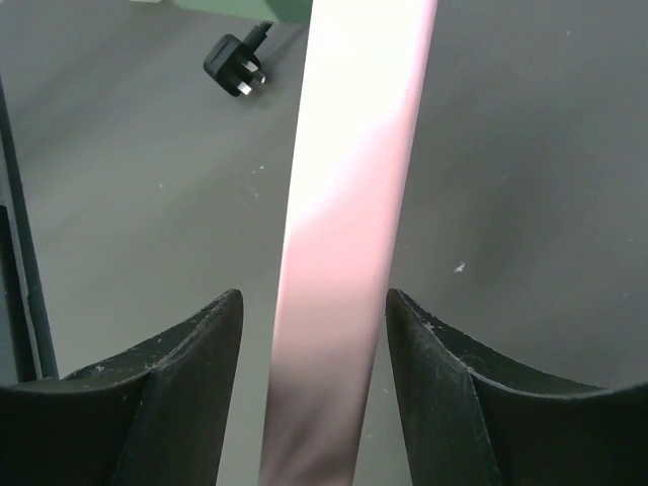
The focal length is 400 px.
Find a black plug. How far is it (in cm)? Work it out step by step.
Position in the image: (233, 65)
Endpoints: (208, 54), (259, 60)
Apparent span = sqrt((259 - 208)**2 + (60 - 54)**2) = 51 px
Actual span ~ 3.7 cm
Distance = focal length * actual span / apparent span = 400 * 3.7 / 51 = 29.0 cm
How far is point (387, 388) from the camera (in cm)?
22.3
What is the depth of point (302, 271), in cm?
11.9
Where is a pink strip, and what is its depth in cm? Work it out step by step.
Position in the image: (368, 45)
Endpoints: (286, 232), (391, 250)
Apparent span = sqrt((391 - 286)**2 + (250 - 232)**2) = 107 px
Actual span ~ 3.2 cm
Distance = focal length * actual span / apparent span = 400 * 3.2 / 107 = 12.0 cm
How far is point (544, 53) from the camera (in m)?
0.239
